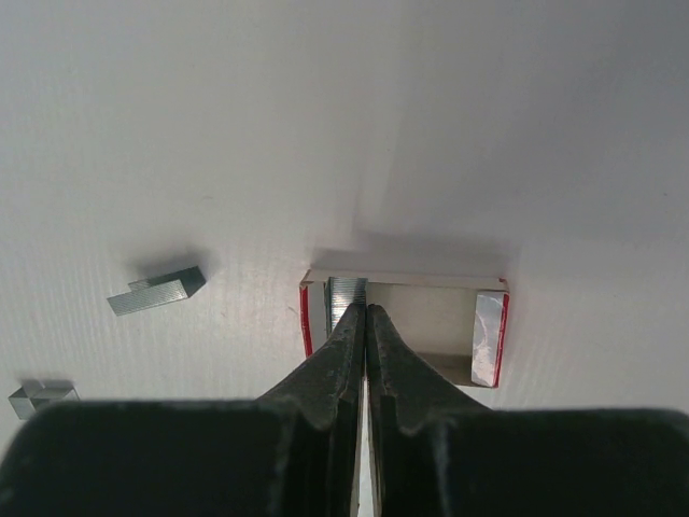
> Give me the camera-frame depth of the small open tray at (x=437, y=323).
15.9 centimetres.
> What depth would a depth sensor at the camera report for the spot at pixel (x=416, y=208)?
14.7 centimetres.
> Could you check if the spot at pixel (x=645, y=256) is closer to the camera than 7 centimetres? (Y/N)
N.
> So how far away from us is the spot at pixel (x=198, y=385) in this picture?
19.9 centimetres.
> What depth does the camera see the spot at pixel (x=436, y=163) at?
13.9 centimetres.
